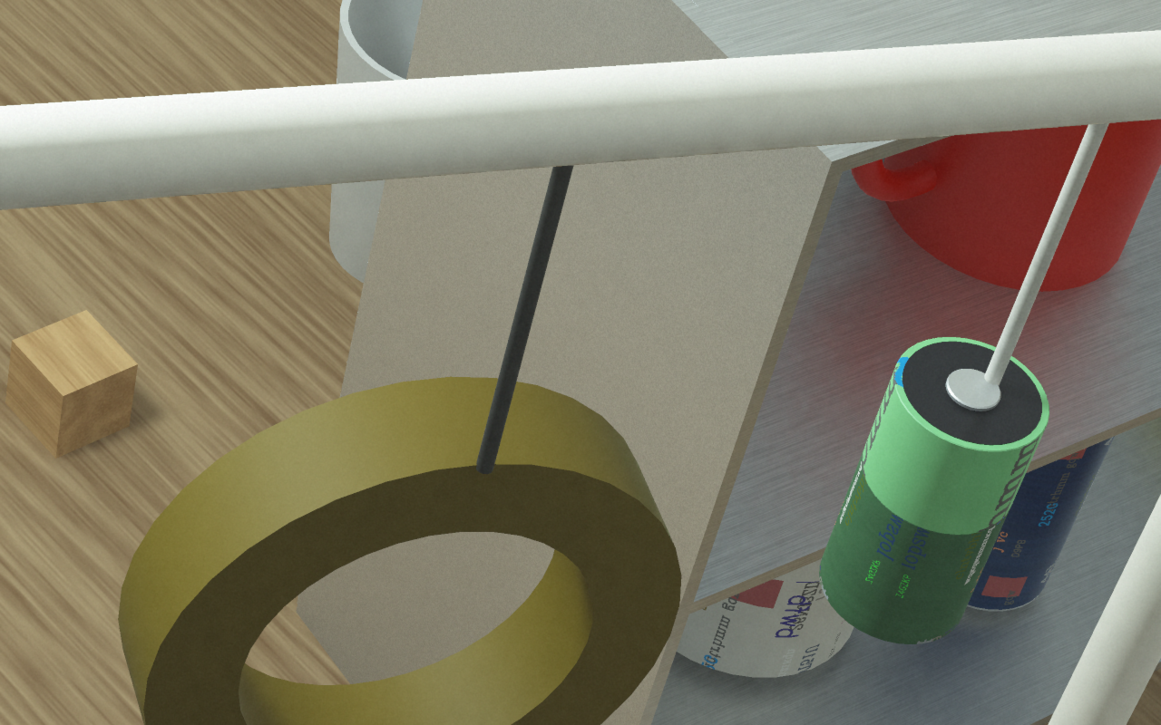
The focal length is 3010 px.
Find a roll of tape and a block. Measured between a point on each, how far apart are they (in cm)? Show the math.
Roll of tape: pixel (385, 497), depth ~ 57.9 cm
Block: pixel (71, 383), depth ~ 103.2 cm
Difference across the image ~ 13.8 cm
Depth difference = 103.2 - 57.9 = 45.3 cm
Straight-line distance = sqrt(difference across the image**2 + depth difference**2) = sqrt(13.8**2 + 45.3**2) = 47.4 cm
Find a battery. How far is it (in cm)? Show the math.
Pixel: (931, 490)
Edges: (866, 634), (993, 346)
Size in the image = sqrt((993 - 866)**2 + (634 - 346)**2) = 315 px
True size ~ 6.9 cm
Distance from the camera = focal length * true size / size in the image = 3010 * 6.9 / 315 = 65.9 cm
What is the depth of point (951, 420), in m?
0.608
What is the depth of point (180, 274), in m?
1.128
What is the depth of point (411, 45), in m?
1.135
